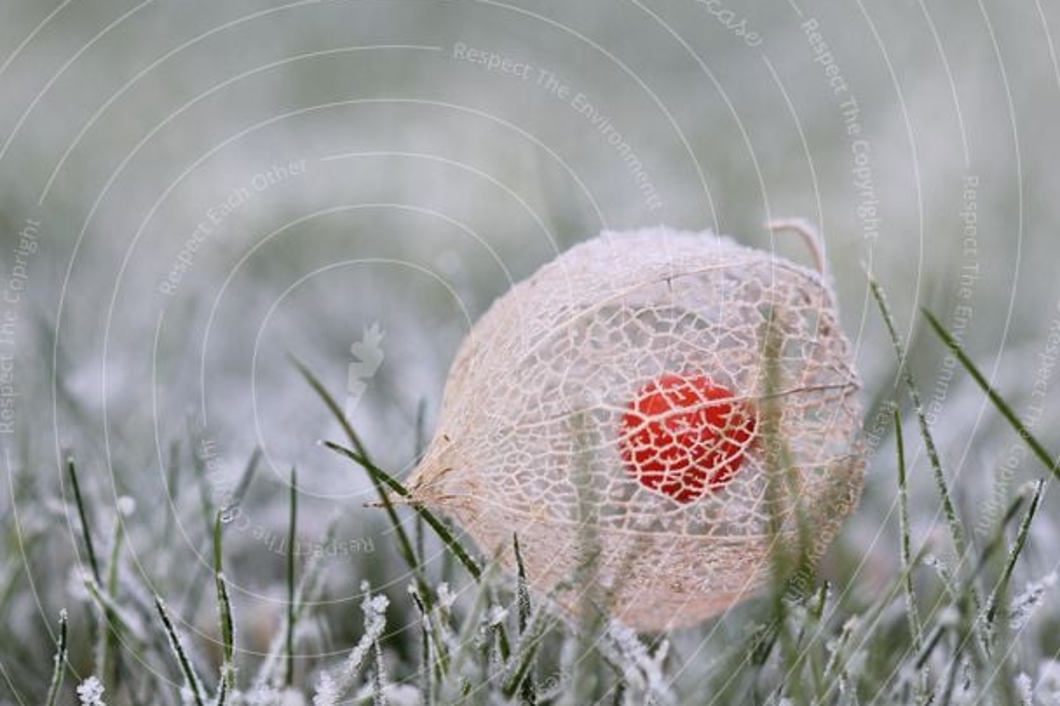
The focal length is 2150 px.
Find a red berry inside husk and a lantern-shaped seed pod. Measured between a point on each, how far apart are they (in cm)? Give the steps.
Red berry inside husk: at (686, 434), depth ≈ 21.4 cm
Lantern-shaped seed pod: at (651, 426), depth ≈ 21.3 cm
Difference across the image ≈ 0.4 cm
Depth difference = 21.4 − 21.3 = 0.1 cm
Straight-line distance = √(difference across the image² + depth difference²) = √(0.4² + 0.1²) = 0.4 cm
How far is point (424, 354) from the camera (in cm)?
30.3
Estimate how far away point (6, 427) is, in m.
0.285
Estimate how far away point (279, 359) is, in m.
0.316
